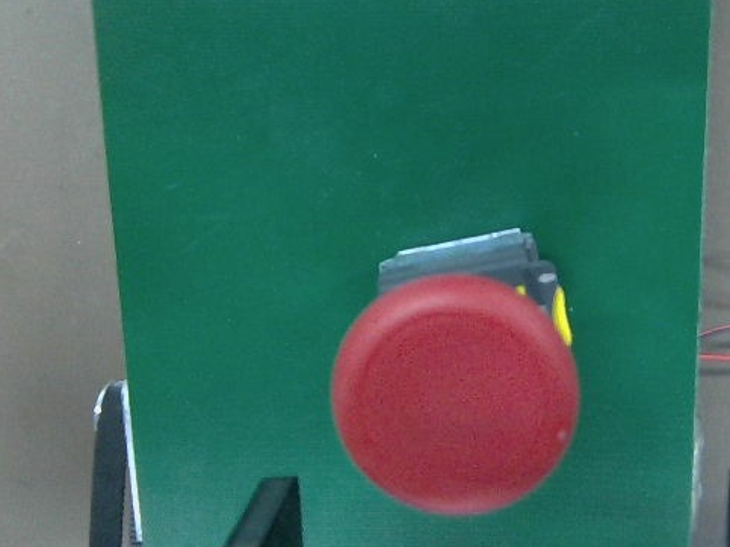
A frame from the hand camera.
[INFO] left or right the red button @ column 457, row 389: Left.
